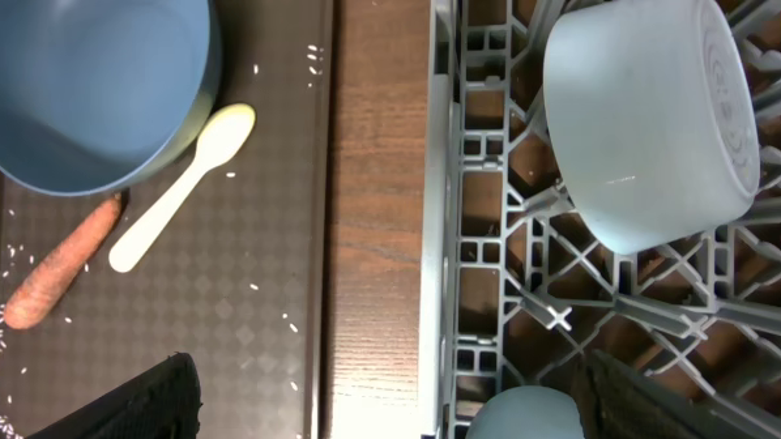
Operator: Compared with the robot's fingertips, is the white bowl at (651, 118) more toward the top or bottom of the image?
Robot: top
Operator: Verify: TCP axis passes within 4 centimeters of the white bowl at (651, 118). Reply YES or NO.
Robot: NO
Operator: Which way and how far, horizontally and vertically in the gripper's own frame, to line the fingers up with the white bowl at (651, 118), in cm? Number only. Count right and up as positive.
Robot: 9.7, 4.6
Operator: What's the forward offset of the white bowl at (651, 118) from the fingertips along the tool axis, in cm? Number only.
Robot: 8.3
